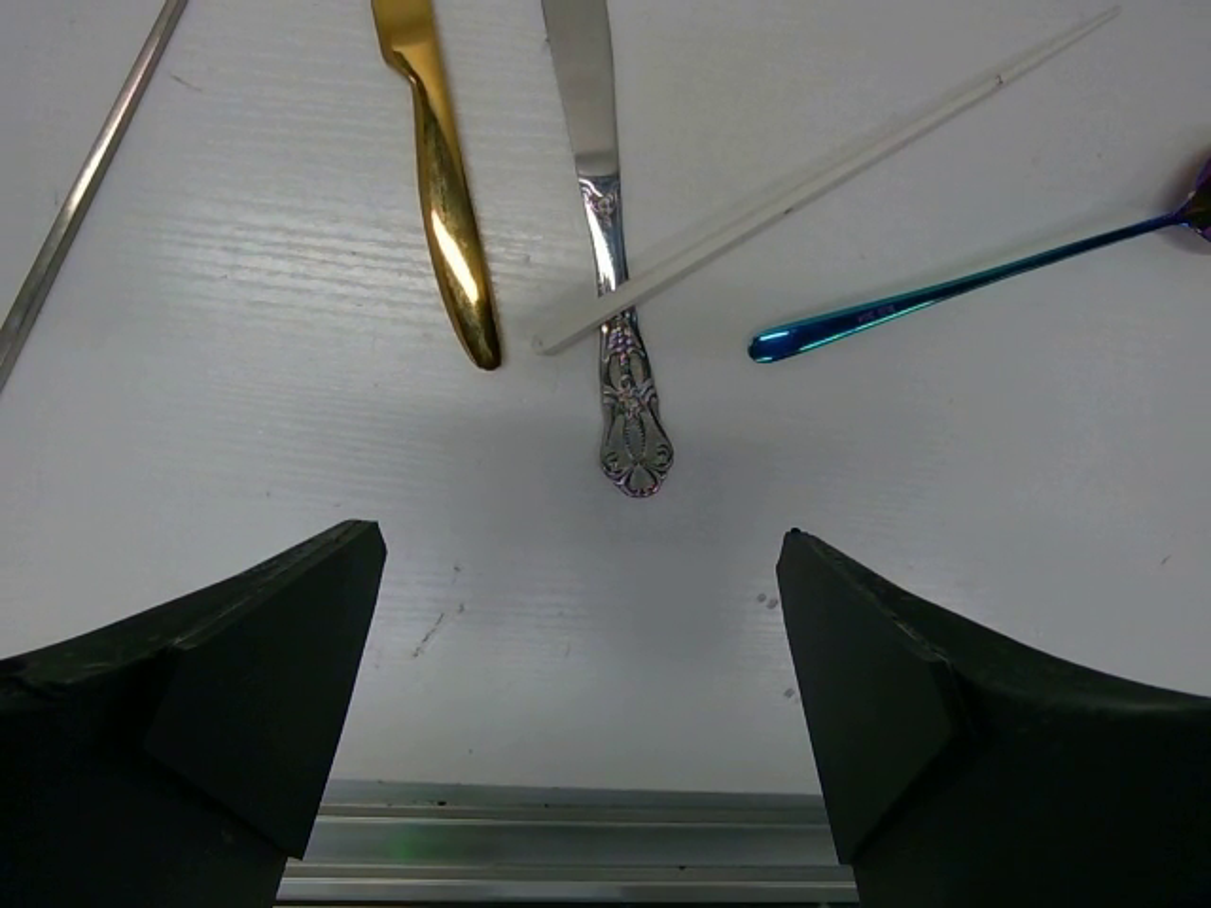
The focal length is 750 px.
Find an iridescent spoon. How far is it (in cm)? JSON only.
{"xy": [784, 341], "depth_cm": 26.4}
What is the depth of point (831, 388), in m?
0.27
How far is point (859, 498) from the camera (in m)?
0.28
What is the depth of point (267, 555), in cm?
26.6
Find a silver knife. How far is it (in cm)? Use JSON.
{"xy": [636, 449], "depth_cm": 26.7}
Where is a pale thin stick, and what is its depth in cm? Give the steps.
Pixel: (678, 256)
Edge pixels: (532, 339), (1025, 51)
Span in the image = √((1025 - 532)² + (339 - 51)²) = 571 px
True span ≈ 19.8 cm
Depth = focal length × true span / span in the image = 750 × 19.8 / 571 = 26.0 cm
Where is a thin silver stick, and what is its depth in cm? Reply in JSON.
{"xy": [19, 322], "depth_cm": 24.3}
